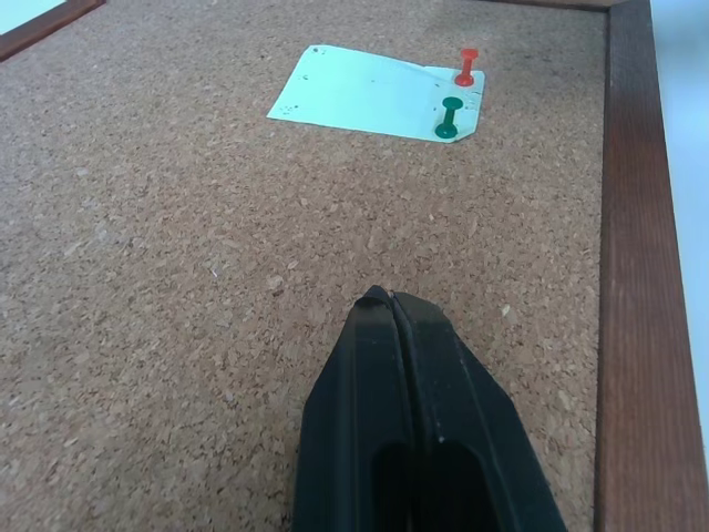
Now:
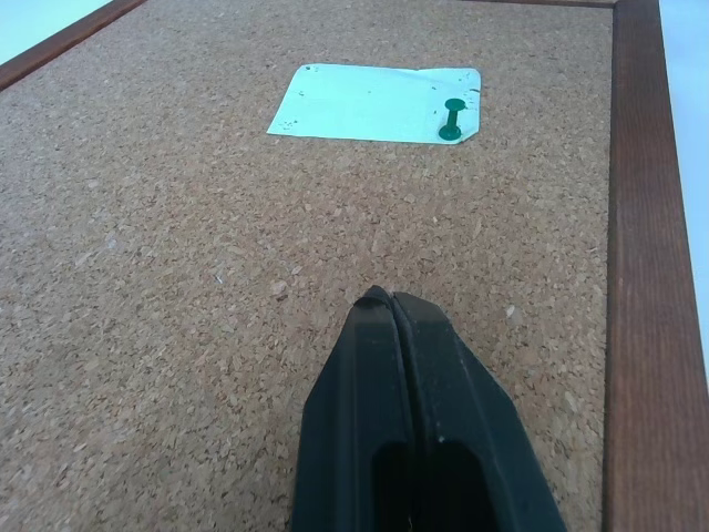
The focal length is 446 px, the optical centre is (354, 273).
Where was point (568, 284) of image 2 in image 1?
[562, 284]
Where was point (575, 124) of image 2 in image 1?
[569, 126]
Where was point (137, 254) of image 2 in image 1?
[129, 245]
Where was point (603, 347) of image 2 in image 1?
[595, 347]
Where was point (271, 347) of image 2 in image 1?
[267, 342]
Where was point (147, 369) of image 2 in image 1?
[140, 363]
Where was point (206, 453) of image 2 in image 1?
[201, 449]
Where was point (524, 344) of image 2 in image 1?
[519, 343]
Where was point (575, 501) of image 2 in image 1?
[568, 498]
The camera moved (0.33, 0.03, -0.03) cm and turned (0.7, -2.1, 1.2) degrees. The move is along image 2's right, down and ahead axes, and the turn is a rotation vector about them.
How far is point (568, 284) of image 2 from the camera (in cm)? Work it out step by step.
In image 1: (562, 284)
Lens distortion: small
Corrected for the turn = (562, 284) rotated by (-0.7, 2.1, -1.2) degrees = (583, 285)
Shift in x = 583 − 568 = 15 px
Pixels from centre = 583 − 354 = 229 px
Depth = (focal length × move right − pixels from centre × move ahead) ÷ shift = (446 × 0.33 − 229 × (-0.03)) ÷ 15 = (147.18 − (-6.87)) ÷ 15 = 154.05 ÷ 15 = 10.3 cm
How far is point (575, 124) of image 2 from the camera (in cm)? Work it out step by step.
In image 1: (569, 126)
Lens distortion: small
Corrected for the turn = (569, 126) rotated by (-0.7, 2.1, -1.2) degrees = (585, 125)
Shift in x = 585 − 575 = 10 px
Pixels from centre = 585 − 354 = 231 px
Depth = (focal length × move right − pixels from centre × move ahead) ÷ shift = (446 × 0.33 − 231 × (-0.03)) ÷ 10 = (147.18 − (-6.93)) ÷ 10 = 154.11 ÷ 10 = 15.4 cm
